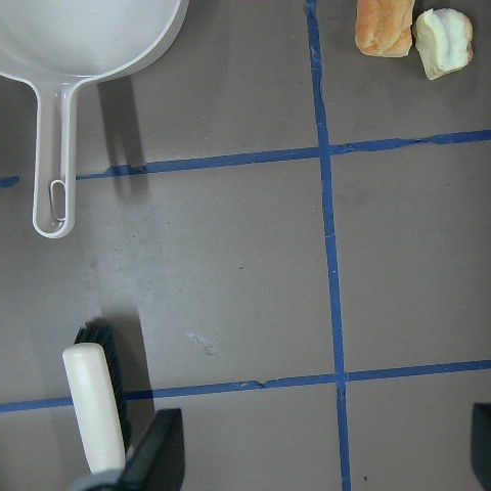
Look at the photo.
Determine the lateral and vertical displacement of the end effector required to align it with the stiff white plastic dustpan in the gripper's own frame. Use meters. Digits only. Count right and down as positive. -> [-0.229, -0.211]
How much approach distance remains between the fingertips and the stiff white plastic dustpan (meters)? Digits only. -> 0.309
